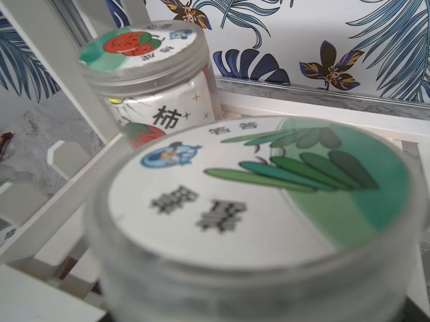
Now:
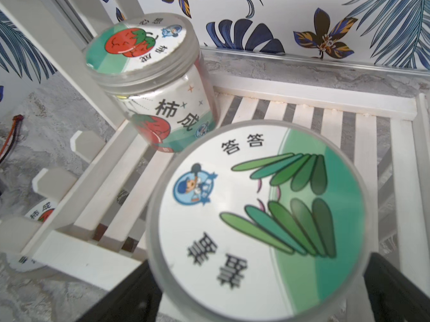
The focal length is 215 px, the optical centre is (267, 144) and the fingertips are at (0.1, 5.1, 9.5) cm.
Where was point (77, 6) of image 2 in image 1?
[79, 3]
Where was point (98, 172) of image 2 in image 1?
[77, 192]
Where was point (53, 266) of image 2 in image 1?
out of view
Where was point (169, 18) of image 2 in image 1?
[179, 24]
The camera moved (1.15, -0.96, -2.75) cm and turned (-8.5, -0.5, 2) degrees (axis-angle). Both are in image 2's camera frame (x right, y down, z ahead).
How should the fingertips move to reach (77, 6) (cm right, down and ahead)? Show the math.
Match in image 1: (79, 3)
Lens distortion: small
Corrected for the turn = (79, 3) rotated by (8.5, 0.5, -2) degrees = (55, -39)
Disparity in y = -39 − 6 = -45 px
Pixels from centre = -39 − 144 = -183 px
Depth = (focal length × move down − pixels from centre × move ahead) / disparity = (215 × (-0.96) − (-183) × (-2.75)) / (-45) = (-206.4 − 503.25) / (-45) = -709.65 / (-45) = 15.8 cm
Right of the camera ≈ -14.0 cm
Down from the camera ≈ -9.5 cm
Offset = (right, down, depth) − fingertips = (-14.0, -9.5, 15.8) − (0.1, 5.1, 9.5) = (-14.1, -14.6, 6.3) cm
If I closed now, would that point be between the fingertips? no
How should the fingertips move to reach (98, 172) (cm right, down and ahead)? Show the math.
Match in image 1: (77, 192)
Lens distortion: small, but non-square pixels can throw off triangulation
Estimated depth ≈ 19.3 cm
Right of the camera = (x − centre x) × depth / focal length = (98 − 267) × 19.3 / 215 = -15.2 cm
Down from the camera = (y − centre y) × depth / focal length = (172 − 144) × 19.3 / 215 = 2.5 cm
Offset = (right, down, depth) − fingertips = (-15.2, 2.5, 19.3) − (0.1, 5.1, 9.5) = (-15.3, -2.6, 9.8) cm
If I closed now, would that point be between the fingertips? no
